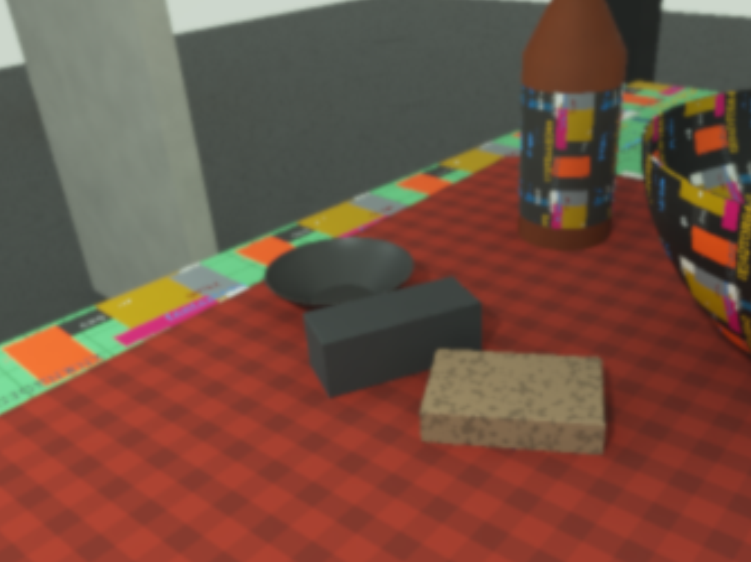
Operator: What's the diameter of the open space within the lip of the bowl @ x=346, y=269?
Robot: 8 cm
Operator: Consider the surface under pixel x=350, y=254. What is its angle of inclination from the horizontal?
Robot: 43°
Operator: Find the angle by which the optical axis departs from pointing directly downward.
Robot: 63°
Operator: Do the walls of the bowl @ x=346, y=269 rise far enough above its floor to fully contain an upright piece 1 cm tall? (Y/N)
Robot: Y
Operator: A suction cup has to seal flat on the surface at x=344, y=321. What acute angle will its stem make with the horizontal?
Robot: 90°
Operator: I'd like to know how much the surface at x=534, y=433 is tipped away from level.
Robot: 90°
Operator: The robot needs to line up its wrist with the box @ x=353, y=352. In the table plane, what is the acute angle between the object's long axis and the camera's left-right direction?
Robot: 21°
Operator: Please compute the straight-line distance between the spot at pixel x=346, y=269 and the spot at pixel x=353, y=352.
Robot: 11 cm
